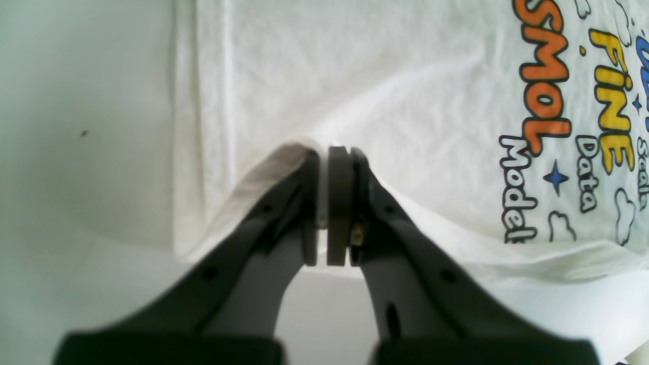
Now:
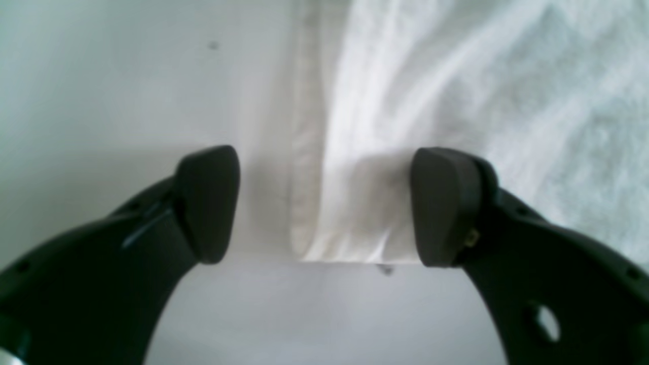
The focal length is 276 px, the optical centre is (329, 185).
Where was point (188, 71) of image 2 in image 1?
[64, 151]
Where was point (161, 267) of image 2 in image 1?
on the gripper
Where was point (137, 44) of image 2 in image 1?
[12, 116]
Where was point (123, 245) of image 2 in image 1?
on the gripper
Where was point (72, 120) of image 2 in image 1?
out of view
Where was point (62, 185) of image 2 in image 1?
out of view
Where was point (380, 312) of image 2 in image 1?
out of view
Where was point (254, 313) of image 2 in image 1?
out of view
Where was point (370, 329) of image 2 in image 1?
out of view
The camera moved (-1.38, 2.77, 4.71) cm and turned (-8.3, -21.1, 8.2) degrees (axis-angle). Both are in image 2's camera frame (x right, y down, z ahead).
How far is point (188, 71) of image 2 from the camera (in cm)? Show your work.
In image 1: (64, 151)
Lens distortion: small
Without the rotation = (64, 151) rotated by (8.3, 21.1, -8.2) degrees = (207, 146)
Parallax in y = 146 − 71 = 75 px
Pixels from centre = 146 − 185 = -39 px
Depth = (focal length × move down − pixels from centre × move ahead) / parallax = (276 × 2.77 − (-39) × 4.71) / 75 = (764.52 − (-183.69)) / 75 = 948.21 / 75 = 12.6 cm
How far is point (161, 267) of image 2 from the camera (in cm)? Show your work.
In image 1: it moves with the camera, so can't triangulate
Depth by eye ≈ 7.0 cm
